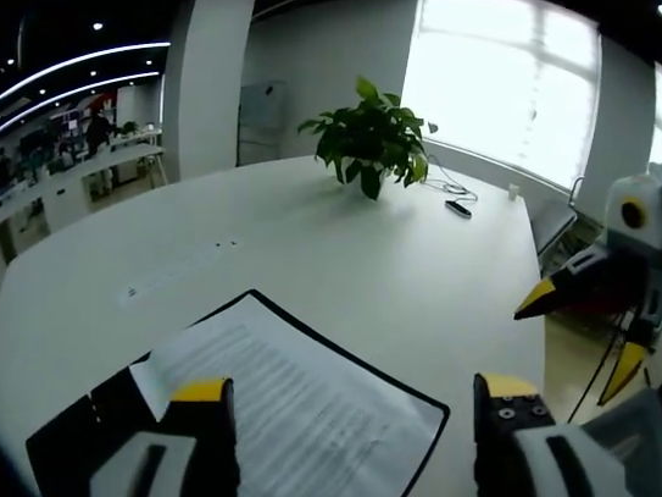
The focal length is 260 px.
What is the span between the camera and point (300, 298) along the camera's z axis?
374 mm

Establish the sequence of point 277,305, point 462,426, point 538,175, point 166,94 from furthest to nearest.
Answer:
point 166,94 → point 538,175 → point 277,305 → point 462,426

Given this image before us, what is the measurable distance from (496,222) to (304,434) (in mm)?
903

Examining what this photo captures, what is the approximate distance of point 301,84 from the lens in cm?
253.9

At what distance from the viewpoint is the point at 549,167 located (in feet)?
4.969

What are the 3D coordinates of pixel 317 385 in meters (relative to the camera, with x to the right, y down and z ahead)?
(-0.016, 0.142, 0.242)

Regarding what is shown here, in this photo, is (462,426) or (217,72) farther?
(217,72)

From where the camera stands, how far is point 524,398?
5.8 cm

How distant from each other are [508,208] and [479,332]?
0.992 m

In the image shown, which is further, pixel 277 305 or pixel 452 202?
pixel 452 202

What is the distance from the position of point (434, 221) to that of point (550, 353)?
133.5 cm

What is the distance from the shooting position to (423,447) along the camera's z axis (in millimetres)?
172

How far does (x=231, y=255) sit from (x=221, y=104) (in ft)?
8.496

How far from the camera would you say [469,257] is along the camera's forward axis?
533mm

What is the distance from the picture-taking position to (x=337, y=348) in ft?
0.973

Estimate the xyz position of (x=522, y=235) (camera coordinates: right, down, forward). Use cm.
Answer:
(67.5, -5.8, 72.9)

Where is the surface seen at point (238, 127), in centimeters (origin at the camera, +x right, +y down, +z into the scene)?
(-131.4, -168.2, 314.3)

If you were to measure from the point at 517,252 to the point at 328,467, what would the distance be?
715 mm

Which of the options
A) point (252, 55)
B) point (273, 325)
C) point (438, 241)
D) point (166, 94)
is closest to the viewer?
point (273, 325)

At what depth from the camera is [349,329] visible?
1.077 ft

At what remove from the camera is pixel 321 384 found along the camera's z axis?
0.798 ft

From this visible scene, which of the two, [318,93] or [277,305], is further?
[318,93]

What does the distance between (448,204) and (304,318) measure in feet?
2.379
